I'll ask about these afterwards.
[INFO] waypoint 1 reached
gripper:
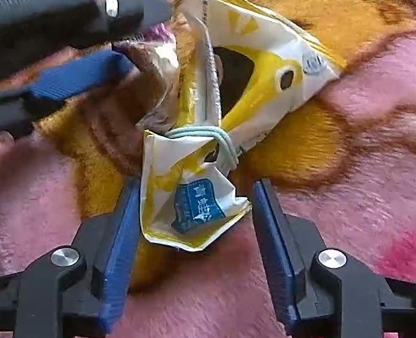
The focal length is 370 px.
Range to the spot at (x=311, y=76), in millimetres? 135 mm.
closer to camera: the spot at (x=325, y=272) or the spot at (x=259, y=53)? The spot at (x=325, y=272).
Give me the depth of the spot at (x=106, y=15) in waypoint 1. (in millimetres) 126 mm.
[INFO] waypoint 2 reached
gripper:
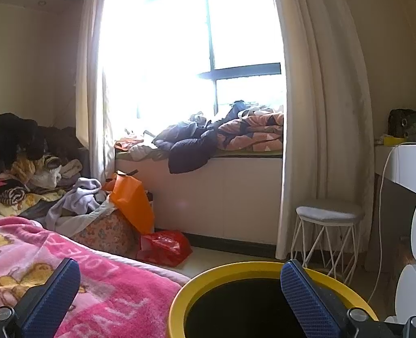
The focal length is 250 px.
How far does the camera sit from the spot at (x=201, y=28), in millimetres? 2286 mm.
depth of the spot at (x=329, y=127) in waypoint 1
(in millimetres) 137 mm.
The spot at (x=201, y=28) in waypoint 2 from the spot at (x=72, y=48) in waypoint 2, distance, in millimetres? 1399 mm.
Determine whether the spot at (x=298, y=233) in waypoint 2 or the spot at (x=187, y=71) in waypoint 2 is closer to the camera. The spot at (x=298, y=233) in waypoint 2.
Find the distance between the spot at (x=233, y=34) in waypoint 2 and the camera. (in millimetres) 2164 mm.
